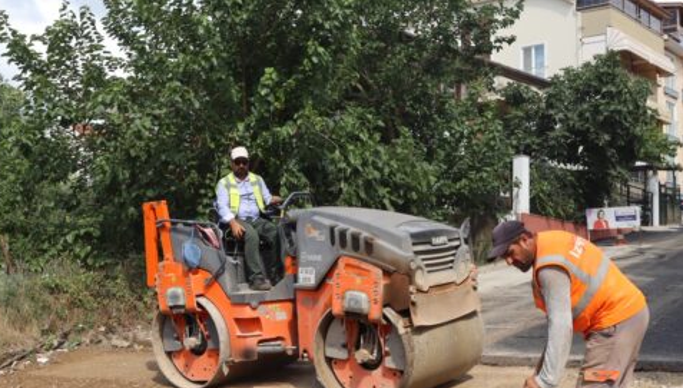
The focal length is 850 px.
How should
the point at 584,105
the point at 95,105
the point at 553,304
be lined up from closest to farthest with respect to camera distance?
the point at 553,304 < the point at 95,105 < the point at 584,105

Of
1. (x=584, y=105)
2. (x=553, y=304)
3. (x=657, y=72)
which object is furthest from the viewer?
(x=657, y=72)

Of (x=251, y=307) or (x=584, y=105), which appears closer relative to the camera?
(x=251, y=307)

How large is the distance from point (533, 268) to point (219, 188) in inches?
158

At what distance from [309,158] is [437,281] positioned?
16.1 ft

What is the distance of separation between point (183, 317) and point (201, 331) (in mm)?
262

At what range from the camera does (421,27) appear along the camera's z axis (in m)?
17.9

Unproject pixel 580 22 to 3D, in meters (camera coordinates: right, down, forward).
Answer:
(10.51, -7.56, 38.31)

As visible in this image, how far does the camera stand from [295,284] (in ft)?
23.8

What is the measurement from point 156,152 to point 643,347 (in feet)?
20.5

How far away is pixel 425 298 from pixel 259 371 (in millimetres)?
2439

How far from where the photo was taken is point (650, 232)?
3018 centimetres

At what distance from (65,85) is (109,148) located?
1091mm

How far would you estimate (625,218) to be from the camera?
71.8 feet

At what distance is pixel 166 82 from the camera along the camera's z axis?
35.7 feet

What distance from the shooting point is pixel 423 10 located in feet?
59.0

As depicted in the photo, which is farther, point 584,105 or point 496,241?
point 584,105

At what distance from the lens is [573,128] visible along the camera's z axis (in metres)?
25.3

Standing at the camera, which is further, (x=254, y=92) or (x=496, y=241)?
(x=254, y=92)

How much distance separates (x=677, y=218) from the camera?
39.8m

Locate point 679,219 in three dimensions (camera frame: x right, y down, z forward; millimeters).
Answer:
(15445, 1189, 39869)

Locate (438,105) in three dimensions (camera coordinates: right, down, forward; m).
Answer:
(2.00, -1.83, 17.75)

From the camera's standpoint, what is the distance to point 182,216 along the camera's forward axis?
38.2ft
